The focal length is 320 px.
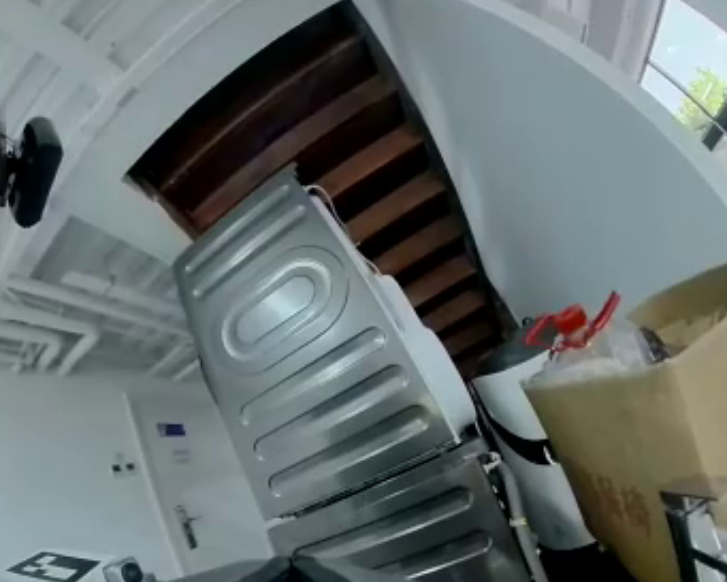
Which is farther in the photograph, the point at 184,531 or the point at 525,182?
the point at 184,531

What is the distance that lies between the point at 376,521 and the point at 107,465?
6.373 feet

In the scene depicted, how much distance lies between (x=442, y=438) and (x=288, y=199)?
0.703m

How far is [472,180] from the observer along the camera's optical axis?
1840mm

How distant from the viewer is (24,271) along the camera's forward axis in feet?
3.657

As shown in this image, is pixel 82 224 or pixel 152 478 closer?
pixel 82 224

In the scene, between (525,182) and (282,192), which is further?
(525,182)

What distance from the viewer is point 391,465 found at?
0.577 metres

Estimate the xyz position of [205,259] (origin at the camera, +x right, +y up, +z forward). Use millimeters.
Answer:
(-453, 113, 895)

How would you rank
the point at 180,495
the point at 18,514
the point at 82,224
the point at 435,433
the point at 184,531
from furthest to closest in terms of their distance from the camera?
the point at 180,495 > the point at 184,531 > the point at 82,224 > the point at 18,514 > the point at 435,433

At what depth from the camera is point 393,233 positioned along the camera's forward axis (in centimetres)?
191.7

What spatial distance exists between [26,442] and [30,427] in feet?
0.341

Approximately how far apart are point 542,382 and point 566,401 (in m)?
0.106

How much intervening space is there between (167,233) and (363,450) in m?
1.530

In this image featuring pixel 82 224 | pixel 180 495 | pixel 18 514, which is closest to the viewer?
pixel 18 514

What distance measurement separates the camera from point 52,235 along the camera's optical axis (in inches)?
44.89

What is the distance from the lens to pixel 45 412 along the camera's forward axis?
125.2 centimetres

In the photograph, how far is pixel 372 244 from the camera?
1885 millimetres

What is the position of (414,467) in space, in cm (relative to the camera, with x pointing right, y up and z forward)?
(11.2, -33.5, 56.7)

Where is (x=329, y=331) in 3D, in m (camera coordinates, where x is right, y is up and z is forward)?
(-0.075, -0.088, 0.715)

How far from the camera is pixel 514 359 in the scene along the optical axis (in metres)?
1.174

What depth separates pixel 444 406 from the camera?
61.3 cm

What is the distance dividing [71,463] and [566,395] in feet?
7.517
